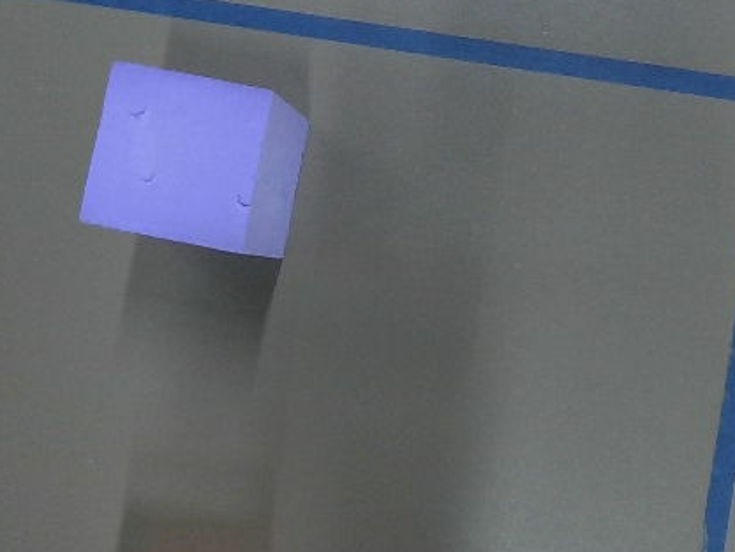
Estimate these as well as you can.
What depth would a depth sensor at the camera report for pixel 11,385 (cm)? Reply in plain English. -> About 37.0cm from the camera.
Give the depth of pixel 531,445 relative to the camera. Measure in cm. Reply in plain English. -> Approximately 33.8cm.
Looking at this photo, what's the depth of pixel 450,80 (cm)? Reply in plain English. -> Estimated at 34.3cm.
